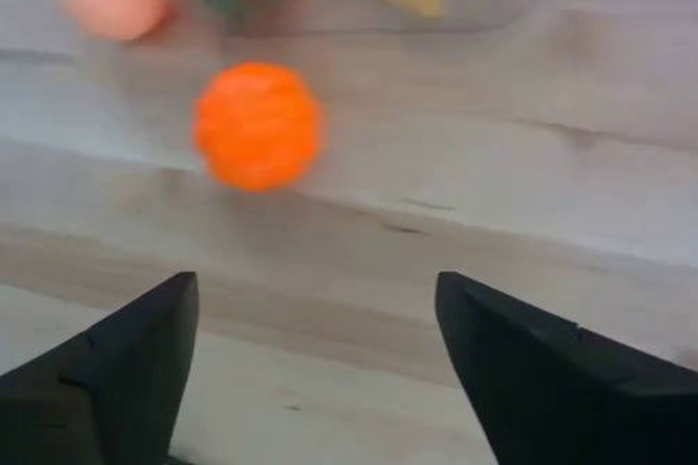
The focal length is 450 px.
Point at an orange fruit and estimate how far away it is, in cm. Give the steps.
Position in the image: (259, 124)
Opposite edges: (259, 63), (259, 190)
Size in pixels = 190 - 63 = 127 px
Real size ≈ 4.9 cm
Distance = focal length * real size / size in pixels = 450 * 4.9 / 127 = 17.4 cm
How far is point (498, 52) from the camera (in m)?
0.184
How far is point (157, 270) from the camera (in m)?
0.221
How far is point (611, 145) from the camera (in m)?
0.176
